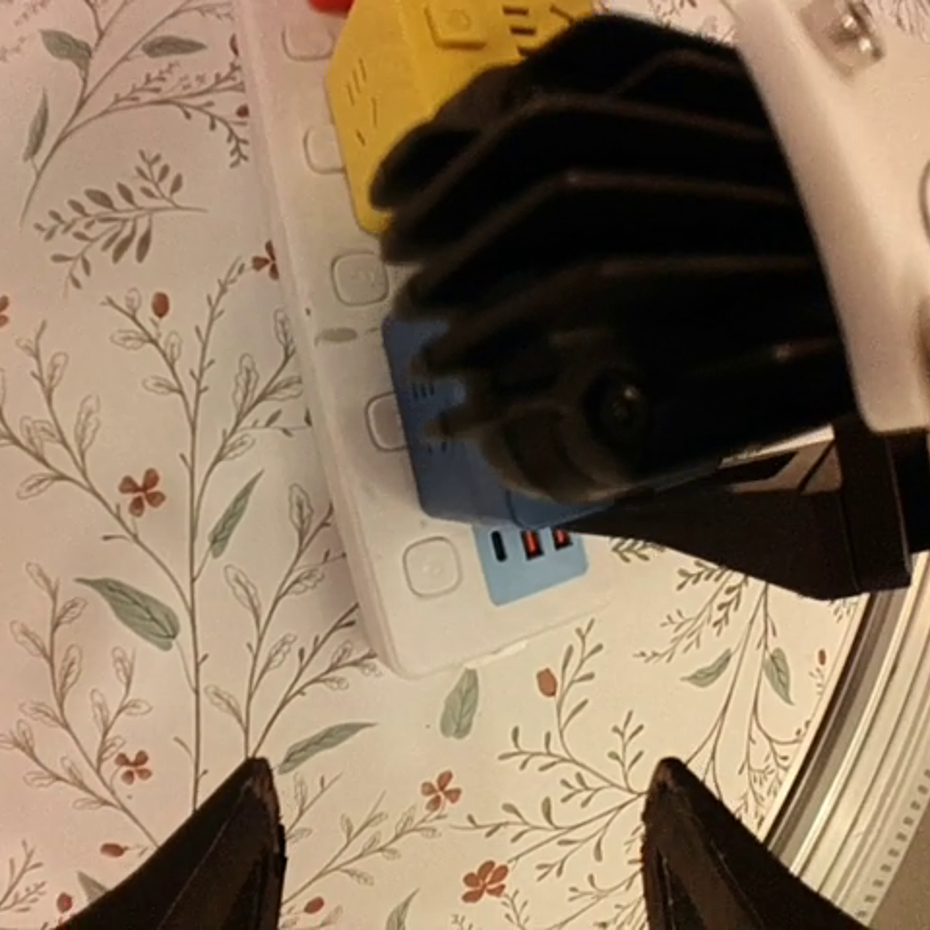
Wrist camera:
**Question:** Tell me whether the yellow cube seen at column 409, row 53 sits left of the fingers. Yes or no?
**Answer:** Yes

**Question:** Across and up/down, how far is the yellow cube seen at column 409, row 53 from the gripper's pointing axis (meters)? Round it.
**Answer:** Left by 0.01 m; up by 0.11 m

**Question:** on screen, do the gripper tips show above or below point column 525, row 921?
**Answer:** Above

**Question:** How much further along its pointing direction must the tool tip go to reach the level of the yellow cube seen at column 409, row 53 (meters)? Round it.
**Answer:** 0.09 m

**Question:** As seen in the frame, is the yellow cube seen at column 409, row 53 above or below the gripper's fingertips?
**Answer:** Above

